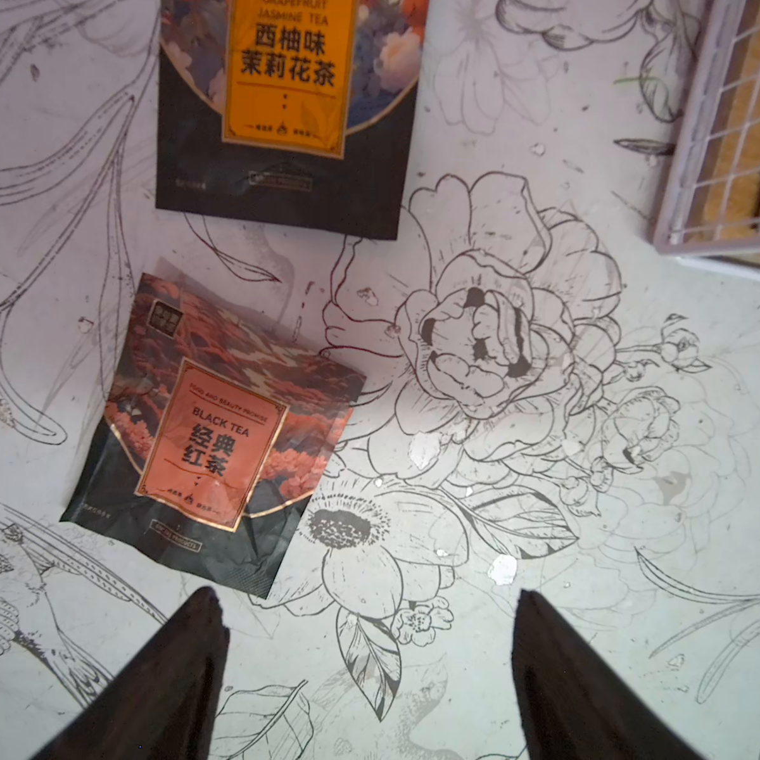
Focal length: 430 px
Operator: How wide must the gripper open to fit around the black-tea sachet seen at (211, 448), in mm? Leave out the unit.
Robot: 74
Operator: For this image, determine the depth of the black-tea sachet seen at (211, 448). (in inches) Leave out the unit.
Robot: 5.7
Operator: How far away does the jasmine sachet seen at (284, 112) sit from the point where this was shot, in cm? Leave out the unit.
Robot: 12.9
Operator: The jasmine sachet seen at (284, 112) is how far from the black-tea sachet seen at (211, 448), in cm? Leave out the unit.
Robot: 10.3
